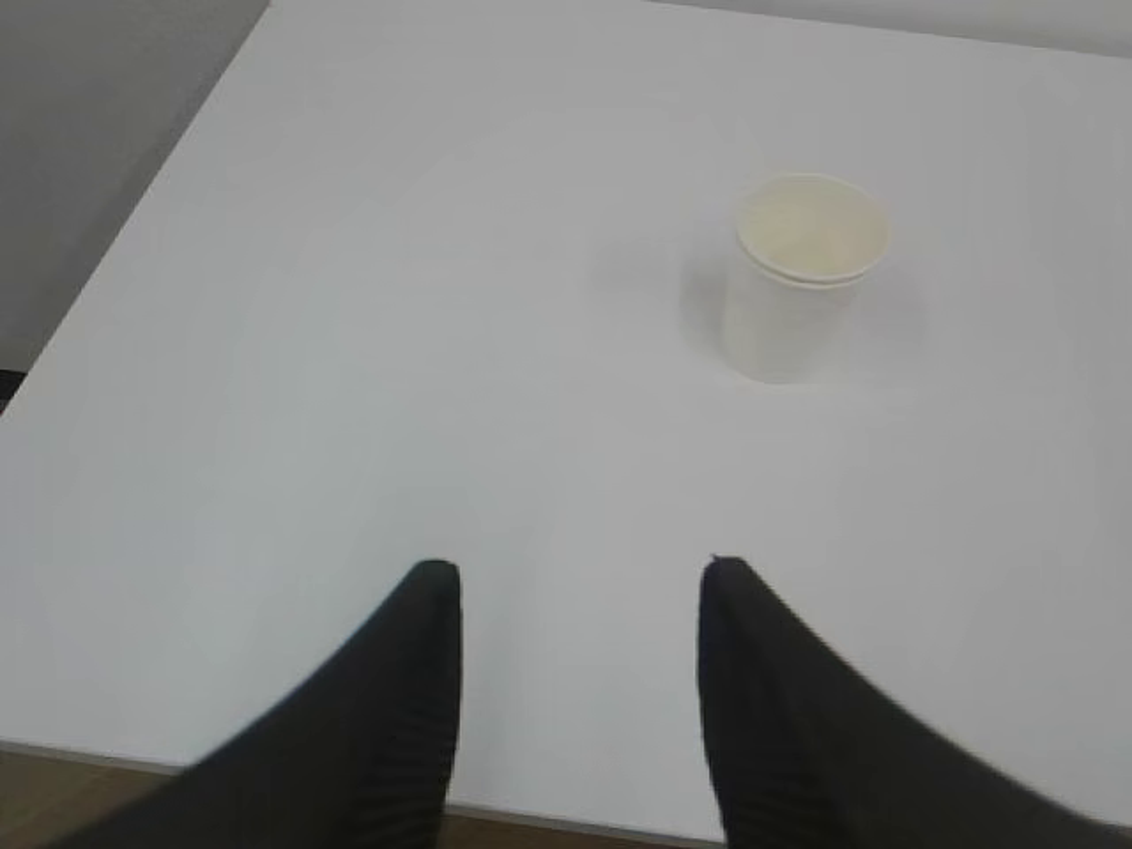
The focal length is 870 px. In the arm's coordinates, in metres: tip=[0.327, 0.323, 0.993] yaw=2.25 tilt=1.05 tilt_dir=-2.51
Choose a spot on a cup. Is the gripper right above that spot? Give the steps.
Cup: at (810, 230)
Going straight down, the gripper lands: below the image
Offset right in the image ~ 0.137 m
Offset up in the image ~ 0.297 m
Image right, in the arm's axes = (cos(yaw), sin(yaw)) = (cos(2.25), sin(2.25)) = (-0.628, 0.778)
Image up, in the arm's axes = (-sin(yaw), cos(yaw)) = (-0.778, -0.628)
Move = offset right * image right + offset up * image up = 0.137 * (-0.628, 0.778) + 0.297 * (-0.778, -0.628) = (-0.317, -0.080) m
Target = tip + move = (0.327, 0.323) + (-0.317, -0.080) = (0.010, 0.243) m
Length of the move = sqrt((-0.317)**2 + (-0.080)**2) = 0.327 m
Lined up (within 0.02 m)? 0.327 >= 0.02, so no
